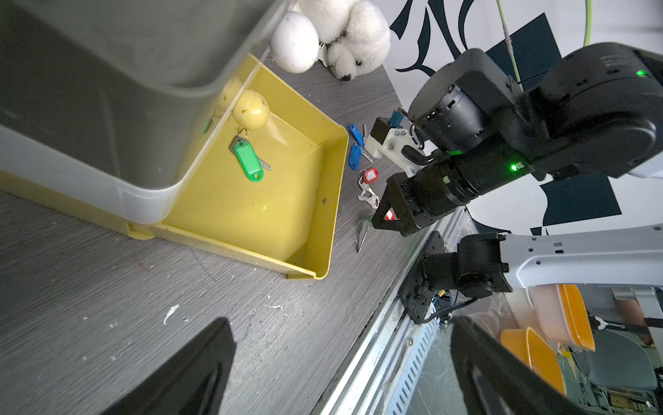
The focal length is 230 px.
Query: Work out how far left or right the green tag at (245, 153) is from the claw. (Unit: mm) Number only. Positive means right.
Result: -110
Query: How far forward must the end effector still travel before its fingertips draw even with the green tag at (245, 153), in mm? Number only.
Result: 206
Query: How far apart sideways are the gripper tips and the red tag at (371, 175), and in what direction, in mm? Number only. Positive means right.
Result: 65
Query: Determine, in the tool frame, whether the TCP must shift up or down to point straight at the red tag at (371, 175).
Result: down
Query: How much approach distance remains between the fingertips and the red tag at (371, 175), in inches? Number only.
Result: 14.0
